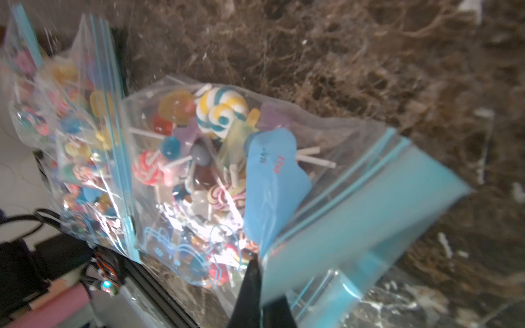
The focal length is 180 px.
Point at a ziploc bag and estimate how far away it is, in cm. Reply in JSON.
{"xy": [79, 83], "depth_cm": 16.7}
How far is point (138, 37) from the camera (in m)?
0.139
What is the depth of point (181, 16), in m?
0.113
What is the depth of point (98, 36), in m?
0.144
